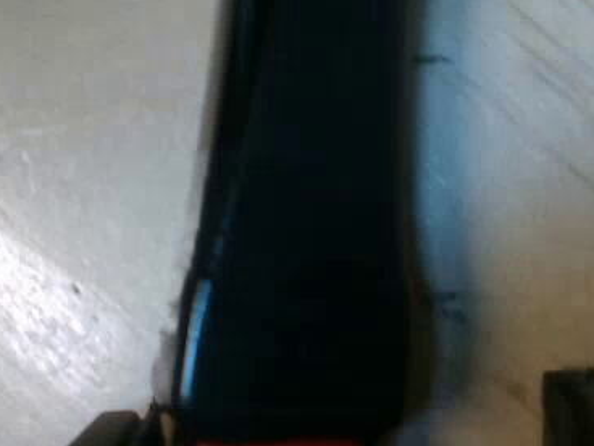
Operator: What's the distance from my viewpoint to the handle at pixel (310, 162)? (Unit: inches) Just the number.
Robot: 4.2
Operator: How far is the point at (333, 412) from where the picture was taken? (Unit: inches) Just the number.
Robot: 4.1
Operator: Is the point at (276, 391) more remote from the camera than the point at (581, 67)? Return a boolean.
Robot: False
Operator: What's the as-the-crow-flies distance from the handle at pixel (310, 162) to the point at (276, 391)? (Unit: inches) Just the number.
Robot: 1.0
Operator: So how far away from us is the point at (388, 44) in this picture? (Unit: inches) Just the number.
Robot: 4.3
